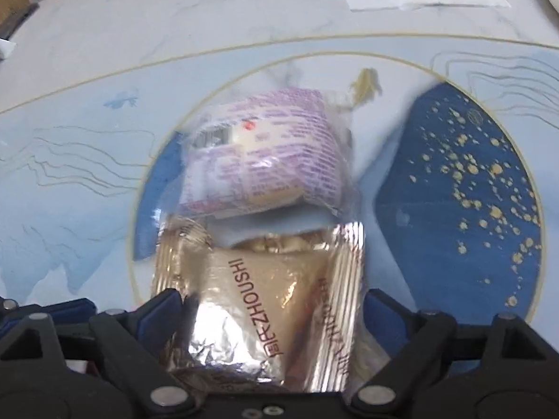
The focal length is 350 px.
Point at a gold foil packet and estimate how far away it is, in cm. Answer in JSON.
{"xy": [272, 306], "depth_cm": 11.4}
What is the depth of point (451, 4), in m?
0.25
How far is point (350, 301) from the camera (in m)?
0.12
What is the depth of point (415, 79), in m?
0.22
